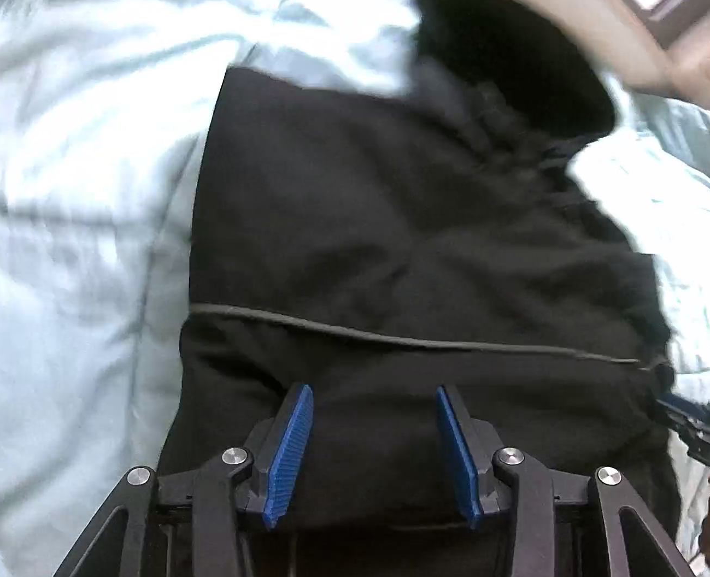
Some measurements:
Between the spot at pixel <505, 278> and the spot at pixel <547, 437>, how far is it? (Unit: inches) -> That's roughly 3.9 in.
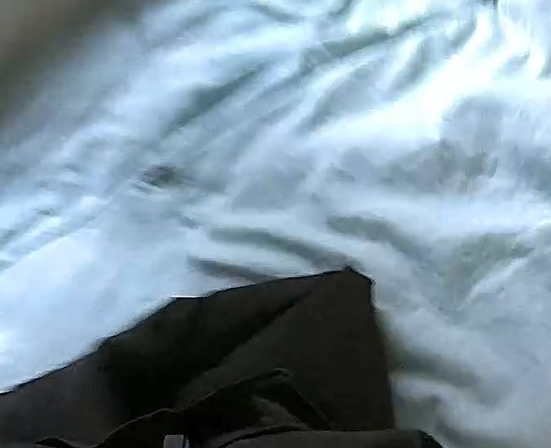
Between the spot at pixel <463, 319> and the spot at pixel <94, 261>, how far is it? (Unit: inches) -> That's roughly 12.6 in.
